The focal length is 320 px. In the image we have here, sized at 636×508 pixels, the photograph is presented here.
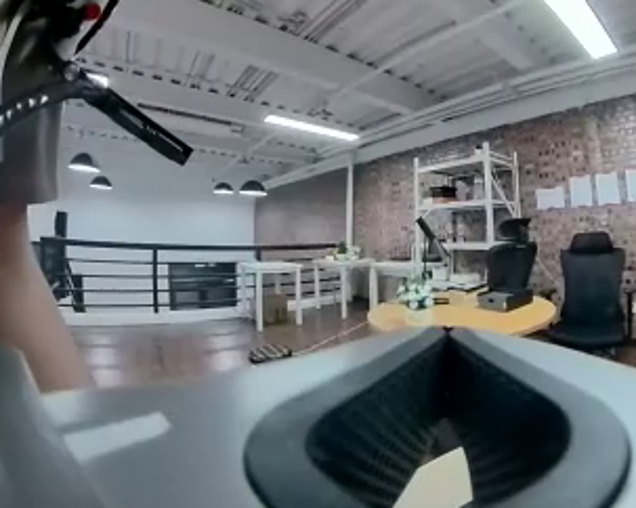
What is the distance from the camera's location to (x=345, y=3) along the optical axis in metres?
2.069

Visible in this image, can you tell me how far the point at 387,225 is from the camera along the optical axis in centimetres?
465.5

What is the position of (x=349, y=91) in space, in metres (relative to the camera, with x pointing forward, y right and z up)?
(3.043, 0.237, 1.663)

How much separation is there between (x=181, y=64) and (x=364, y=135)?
240.6 centimetres

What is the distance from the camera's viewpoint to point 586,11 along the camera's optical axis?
2.985 feet

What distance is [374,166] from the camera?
4846mm

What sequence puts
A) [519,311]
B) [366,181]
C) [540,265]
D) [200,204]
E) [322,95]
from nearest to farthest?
1. [519,311]
2. [540,265]
3. [322,95]
4. [366,181]
5. [200,204]

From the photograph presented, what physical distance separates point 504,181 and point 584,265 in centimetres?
142.9

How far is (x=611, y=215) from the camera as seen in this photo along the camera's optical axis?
6.349 feet

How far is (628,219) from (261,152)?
17.612ft

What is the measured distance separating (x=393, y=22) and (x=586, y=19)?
167.6cm

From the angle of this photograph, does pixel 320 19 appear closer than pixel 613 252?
No

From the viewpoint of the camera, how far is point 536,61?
6.687 feet

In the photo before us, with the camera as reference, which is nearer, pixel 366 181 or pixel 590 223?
pixel 590 223

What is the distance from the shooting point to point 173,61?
336.5 cm

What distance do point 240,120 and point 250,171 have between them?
73.34 inches

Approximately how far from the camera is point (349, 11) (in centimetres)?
217.7

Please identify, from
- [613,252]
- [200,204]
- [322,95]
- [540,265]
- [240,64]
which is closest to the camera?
[613,252]

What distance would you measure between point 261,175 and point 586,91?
18.401ft

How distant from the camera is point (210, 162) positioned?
238.03 inches

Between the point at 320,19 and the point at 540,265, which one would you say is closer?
the point at 320,19

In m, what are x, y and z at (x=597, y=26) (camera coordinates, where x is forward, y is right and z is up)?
(0.984, 1.495, 1.274)

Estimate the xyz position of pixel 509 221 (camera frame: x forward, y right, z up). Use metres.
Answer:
(1.860, 1.260, 0.176)
